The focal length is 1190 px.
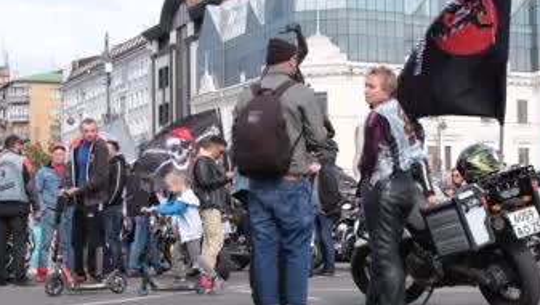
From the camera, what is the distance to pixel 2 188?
1504 cm

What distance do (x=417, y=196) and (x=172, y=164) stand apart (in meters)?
9.86

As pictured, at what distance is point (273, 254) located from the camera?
24.7 feet

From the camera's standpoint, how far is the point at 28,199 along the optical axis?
15.3 metres

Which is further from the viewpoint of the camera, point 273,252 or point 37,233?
point 37,233

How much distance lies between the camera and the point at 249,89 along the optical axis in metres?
7.94

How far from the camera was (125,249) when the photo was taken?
60.1 feet

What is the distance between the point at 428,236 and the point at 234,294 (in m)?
3.49

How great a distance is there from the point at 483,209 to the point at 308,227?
137 centimetres

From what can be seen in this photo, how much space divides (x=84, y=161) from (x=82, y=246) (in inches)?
36.6

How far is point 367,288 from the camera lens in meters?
8.53

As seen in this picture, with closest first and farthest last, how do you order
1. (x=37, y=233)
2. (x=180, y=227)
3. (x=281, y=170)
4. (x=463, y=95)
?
(x=281, y=170) → (x=463, y=95) → (x=180, y=227) → (x=37, y=233)

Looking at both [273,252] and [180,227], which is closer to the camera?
[273,252]

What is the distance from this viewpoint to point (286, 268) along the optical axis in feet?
24.6

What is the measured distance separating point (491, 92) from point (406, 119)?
258 centimetres

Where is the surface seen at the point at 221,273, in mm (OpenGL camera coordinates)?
(-551, -1390, -13717)

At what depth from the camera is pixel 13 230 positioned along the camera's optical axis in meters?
15.0

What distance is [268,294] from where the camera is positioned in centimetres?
735

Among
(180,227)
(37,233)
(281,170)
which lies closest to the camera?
(281,170)

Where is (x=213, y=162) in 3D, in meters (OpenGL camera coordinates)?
(-0.59, -0.11, -12.62)

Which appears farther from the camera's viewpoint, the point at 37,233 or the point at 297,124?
the point at 37,233

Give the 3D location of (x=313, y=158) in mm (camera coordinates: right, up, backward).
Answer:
(316, -41, -8669)

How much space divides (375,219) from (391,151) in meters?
0.46
